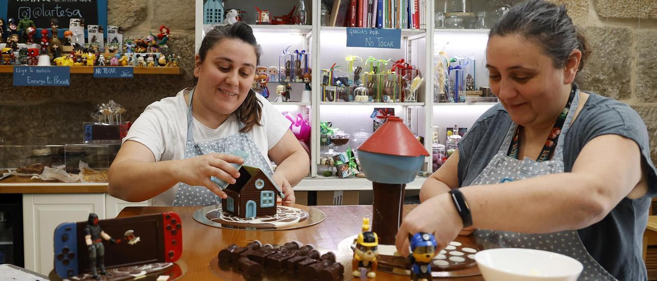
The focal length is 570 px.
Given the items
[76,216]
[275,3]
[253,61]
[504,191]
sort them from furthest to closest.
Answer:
[275,3]
[76,216]
[253,61]
[504,191]

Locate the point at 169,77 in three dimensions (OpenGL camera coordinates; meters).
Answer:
(-0.99, 0.39, -3.52)

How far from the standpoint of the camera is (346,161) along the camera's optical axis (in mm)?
3316

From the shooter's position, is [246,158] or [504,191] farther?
[246,158]

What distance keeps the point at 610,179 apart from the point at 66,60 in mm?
2974

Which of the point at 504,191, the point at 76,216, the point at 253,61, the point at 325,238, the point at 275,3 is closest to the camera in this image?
the point at 504,191

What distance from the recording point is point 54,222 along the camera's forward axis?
288 cm

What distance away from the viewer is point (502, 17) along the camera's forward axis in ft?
4.68

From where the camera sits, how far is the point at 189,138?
209cm

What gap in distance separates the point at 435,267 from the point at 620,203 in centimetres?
47

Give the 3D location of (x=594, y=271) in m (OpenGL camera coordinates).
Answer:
(0.59, -0.29, -1.27)

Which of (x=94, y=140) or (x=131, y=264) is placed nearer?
(x=131, y=264)

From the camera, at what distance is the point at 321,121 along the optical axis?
3.56m

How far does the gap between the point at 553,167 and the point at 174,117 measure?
1331 millimetres

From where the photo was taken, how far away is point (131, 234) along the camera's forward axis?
3.80 ft

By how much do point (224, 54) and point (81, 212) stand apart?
1419 millimetres

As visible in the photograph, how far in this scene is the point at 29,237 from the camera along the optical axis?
287 centimetres

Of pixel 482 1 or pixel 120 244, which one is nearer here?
pixel 120 244

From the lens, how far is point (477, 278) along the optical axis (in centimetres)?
116

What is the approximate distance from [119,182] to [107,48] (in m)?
1.75

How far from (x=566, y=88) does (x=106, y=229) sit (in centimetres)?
112

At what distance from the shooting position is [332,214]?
5.72 feet

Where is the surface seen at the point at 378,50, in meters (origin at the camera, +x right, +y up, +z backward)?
(0.32, 0.58, -3.66)
